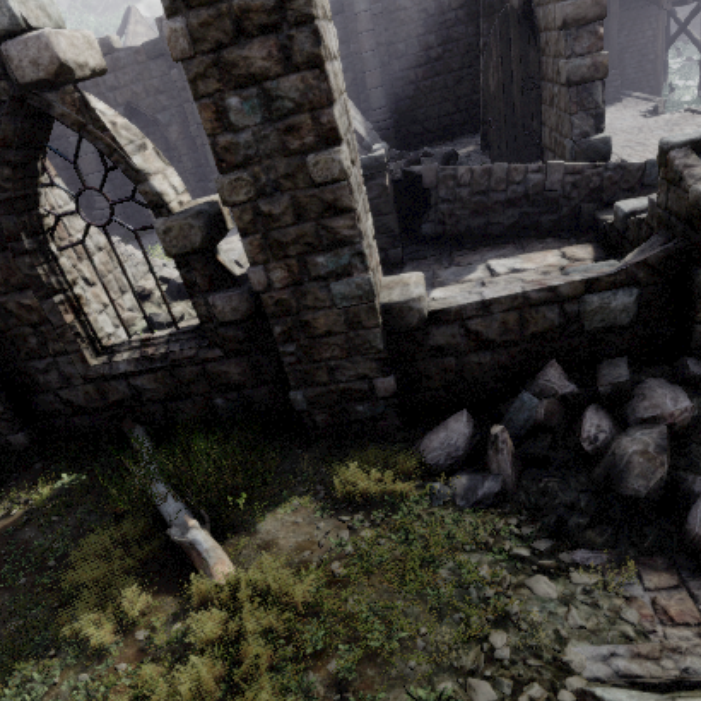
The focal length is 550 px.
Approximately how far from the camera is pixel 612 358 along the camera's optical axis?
6.83 m

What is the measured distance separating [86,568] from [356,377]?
12.1ft

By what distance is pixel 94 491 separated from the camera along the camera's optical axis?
678 cm

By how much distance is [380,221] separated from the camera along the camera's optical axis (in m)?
11.0

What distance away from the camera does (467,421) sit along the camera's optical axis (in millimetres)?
6421

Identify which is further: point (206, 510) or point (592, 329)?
point (592, 329)

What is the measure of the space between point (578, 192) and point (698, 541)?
776 centimetres

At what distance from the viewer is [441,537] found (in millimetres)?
5291

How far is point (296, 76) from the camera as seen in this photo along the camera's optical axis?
215 inches

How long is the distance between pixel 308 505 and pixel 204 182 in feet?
55.8

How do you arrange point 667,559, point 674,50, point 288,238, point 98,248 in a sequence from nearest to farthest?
point 667,559 < point 288,238 < point 98,248 < point 674,50

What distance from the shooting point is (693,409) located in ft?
17.8

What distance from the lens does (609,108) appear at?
24755 mm

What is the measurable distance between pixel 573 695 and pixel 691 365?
3.88m

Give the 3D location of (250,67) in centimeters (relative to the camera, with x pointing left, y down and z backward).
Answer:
(94, -258, -545)

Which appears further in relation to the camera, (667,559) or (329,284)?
(329,284)

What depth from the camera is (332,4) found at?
72.9 ft

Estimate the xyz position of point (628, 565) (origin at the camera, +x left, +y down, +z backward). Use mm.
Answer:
(-2415, 1880, -4618)

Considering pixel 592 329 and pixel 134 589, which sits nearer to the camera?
pixel 134 589

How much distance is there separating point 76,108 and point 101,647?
5.36 meters

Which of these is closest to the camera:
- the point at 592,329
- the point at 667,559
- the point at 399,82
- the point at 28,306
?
the point at 667,559

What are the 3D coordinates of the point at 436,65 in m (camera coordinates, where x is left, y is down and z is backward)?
(-3.30, -10.81, -22.91)

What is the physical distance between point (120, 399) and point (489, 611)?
568 cm
